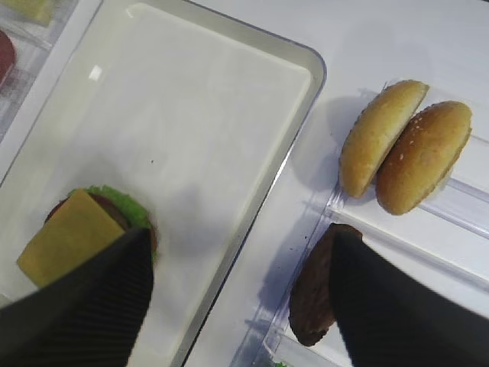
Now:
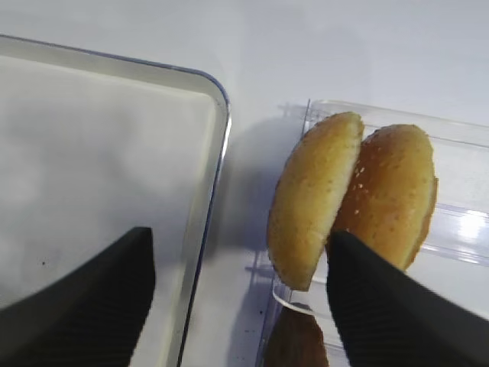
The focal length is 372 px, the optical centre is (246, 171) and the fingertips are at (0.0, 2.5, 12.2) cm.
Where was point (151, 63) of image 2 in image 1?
[277, 35]
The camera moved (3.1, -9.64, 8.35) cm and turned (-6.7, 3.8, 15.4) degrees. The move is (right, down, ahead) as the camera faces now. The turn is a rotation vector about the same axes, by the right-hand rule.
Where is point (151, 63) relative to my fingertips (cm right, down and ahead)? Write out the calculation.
In image 1: (277, 35)
Lens distortion: small
Corrected for the turn = (277, 35) rotated by (6.7, -3.8, -15.4) degrees = (208, -16)
Disparity in y = -16 - 63 = -79 px
Pixels from centre = -16 - 171 = -187 px
Depth = (focal length * move down - pixels from centre * move ahead) / disparity = (372 * (-9.64) - (-187) * 8.35) / (-79) = (-3586.08 - (-1561.45)) / (-79) = -2024.63 / (-79) = 25.6 cm
Right of the camera = (x - centre x) * depth / focal length = (151 - 246) * 25.6 / 372 = -6.5 cm
Down from the camera = (y - centre y) * depth / focal length = (63 - 171) * 25.6 / 372 = -7.4 cm
From the fingertips = (right, down, depth) - fingertips = (-6.5, -7.4, 25.6) - (0.0, 2.5, 12.2) = (-6.5, -9.9, 13.4) cm
Between the fingers? no
